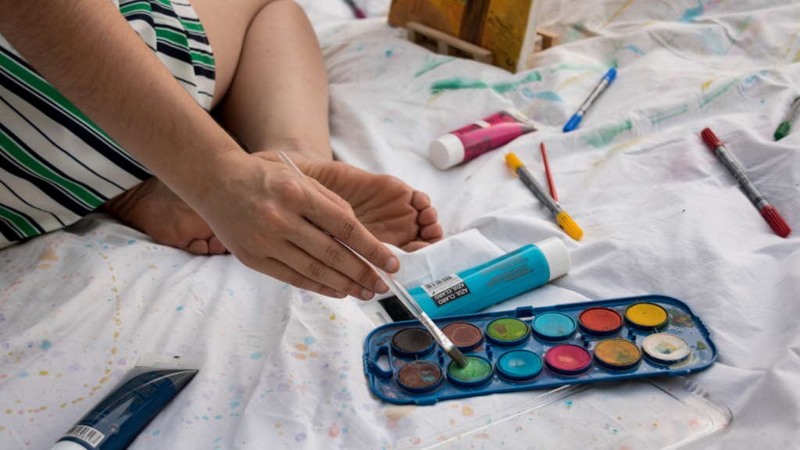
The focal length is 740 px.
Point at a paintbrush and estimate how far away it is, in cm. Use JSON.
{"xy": [398, 289], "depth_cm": 40.9}
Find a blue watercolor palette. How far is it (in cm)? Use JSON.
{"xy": [546, 351], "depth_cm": 41.0}
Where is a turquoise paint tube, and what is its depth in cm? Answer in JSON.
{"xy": [494, 280], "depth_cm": 45.5}
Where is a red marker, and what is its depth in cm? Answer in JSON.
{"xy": [746, 184], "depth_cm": 50.8}
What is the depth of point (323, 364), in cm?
41.1
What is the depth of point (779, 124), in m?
0.545
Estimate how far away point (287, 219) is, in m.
0.381
